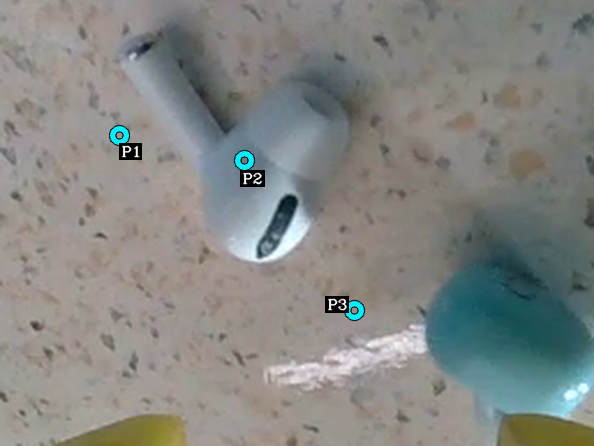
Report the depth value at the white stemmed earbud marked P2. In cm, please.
approx. 11.5 cm
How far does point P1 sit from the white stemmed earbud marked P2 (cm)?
approx. 2.4 cm
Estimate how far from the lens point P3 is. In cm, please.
approx. 12.9 cm
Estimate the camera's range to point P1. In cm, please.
approx. 13.0 cm
